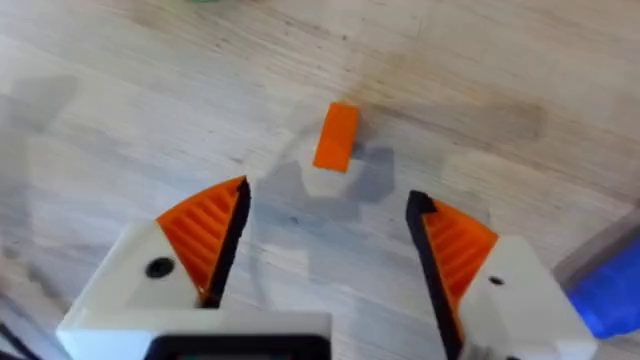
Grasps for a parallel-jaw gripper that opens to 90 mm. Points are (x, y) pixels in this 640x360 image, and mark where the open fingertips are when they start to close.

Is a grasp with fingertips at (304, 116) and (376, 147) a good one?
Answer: Yes

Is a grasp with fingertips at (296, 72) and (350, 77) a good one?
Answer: No

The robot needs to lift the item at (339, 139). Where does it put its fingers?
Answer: [[305, 128], [370, 139]]

